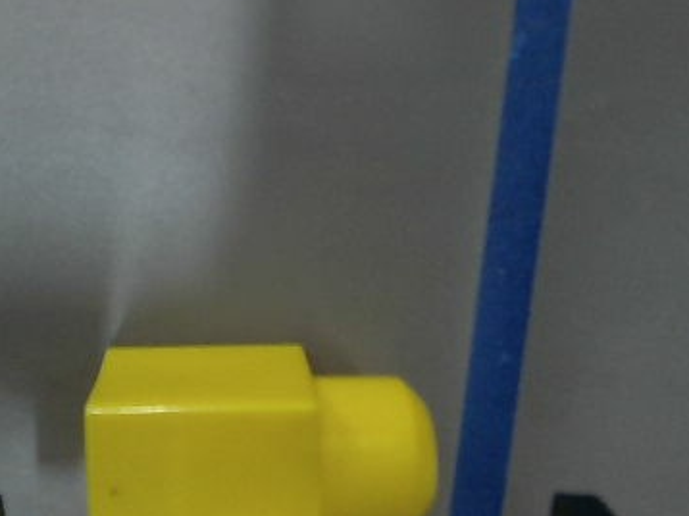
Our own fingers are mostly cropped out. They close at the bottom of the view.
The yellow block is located 0.9 inches from the end effector's fingertips.
